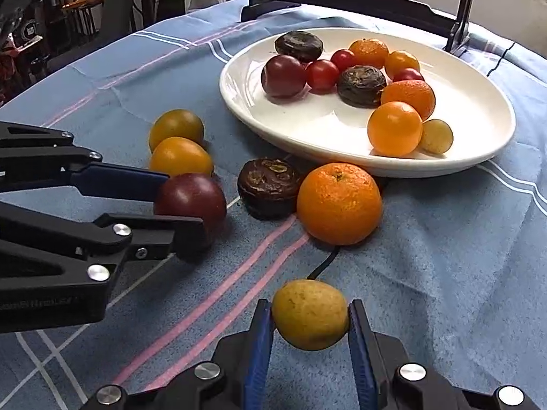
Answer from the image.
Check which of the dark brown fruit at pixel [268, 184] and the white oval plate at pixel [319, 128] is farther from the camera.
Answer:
The white oval plate.
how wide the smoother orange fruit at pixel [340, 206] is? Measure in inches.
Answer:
1.8 inches.
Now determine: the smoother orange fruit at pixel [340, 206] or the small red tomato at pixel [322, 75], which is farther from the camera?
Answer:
The small red tomato.
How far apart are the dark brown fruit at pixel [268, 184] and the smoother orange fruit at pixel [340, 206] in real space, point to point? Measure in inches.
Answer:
1.8 inches.
